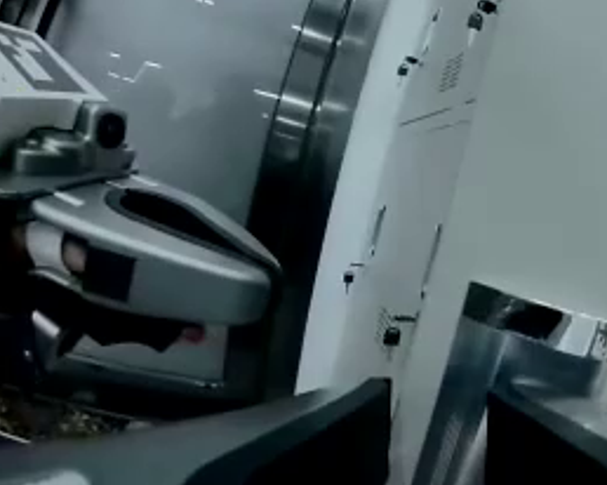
Question: What's farther from the viewpoint: the spot at (208, 92) or the spot at (236, 300)?
Answer: The farther one is the spot at (208, 92).

Question: What's farther from the viewpoint: the spot at (245, 359) or the spot at (429, 335)?
Answer: The farther one is the spot at (245, 359).

Question: What's farther from the viewpoint: the spot at (337, 323) or the spot at (121, 156)?
Answer: The farther one is the spot at (337, 323).

